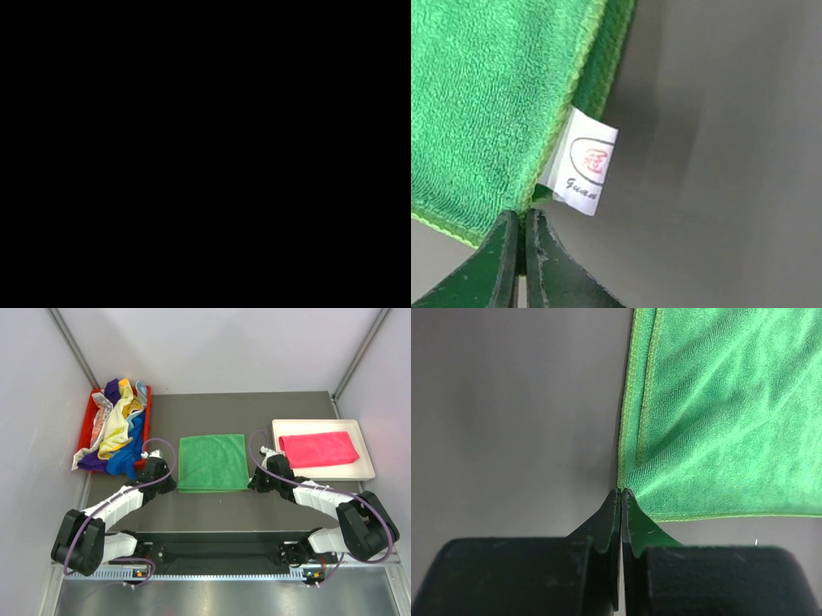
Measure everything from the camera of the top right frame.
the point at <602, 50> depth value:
0.151m.
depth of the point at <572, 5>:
0.148m.
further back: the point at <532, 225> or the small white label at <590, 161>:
The small white label at <590, 161>.
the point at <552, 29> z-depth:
0.151m.
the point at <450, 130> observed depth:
0.164m.
